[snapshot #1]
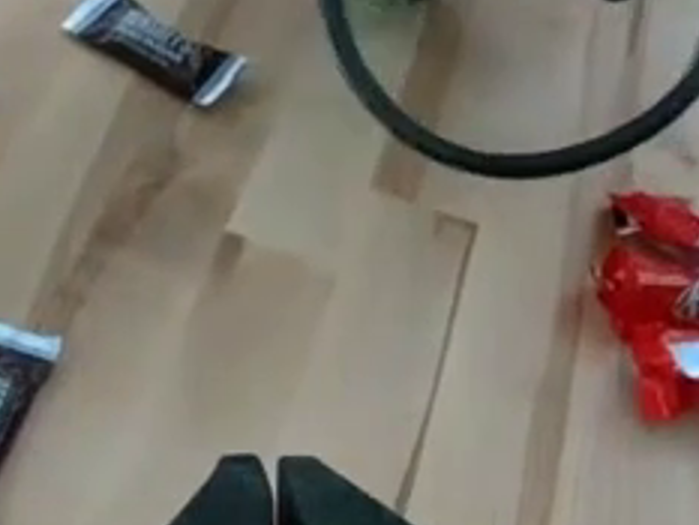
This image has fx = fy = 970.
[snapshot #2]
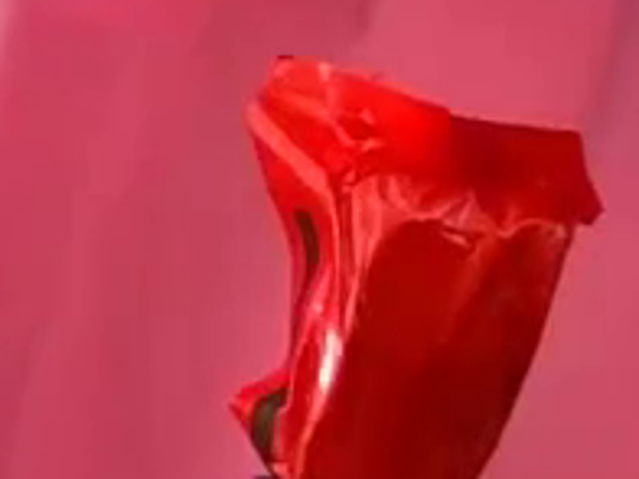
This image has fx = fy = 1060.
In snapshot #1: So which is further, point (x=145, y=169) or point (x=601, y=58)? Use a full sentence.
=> When point (x=145, y=169) and point (x=601, y=58) are compared by camera distance, the farther is point (x=601, y=58).
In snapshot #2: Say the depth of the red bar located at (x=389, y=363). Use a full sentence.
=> Along the camera's viewing axis, the red bar located at (x=389, y=363) is 3.4 inches out.
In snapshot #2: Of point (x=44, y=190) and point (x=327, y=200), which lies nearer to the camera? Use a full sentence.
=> Depth-wise, of point (x=44, y=190) and point (x=327, y=200), the nearer is point (x=327, y=200).
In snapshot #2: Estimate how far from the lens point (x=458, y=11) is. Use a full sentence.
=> Measured from the camera, point (x=458, y=11) is 7.0 inches away.
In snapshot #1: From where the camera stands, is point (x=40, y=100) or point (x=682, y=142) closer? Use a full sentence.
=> Checking point (x=40, y=100) against point (x=682, y=142), the one with less depth is point (x=40, y=100).
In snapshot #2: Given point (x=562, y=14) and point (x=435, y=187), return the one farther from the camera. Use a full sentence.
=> Between point (x=562, y=14) and point (x=435, y=187), the greater distance from the camera belongs to point (x=562, y=14).
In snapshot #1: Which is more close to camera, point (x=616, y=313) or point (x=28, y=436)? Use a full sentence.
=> Between point (x=28, y=436) and point (x=616, y=313), the nearer to the camera turns out to be point (x=28, y=436).
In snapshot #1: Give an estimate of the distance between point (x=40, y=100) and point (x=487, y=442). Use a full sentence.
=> Point (x=40, y=100) and point (x=487, y=442) are 8.3 inches apart.
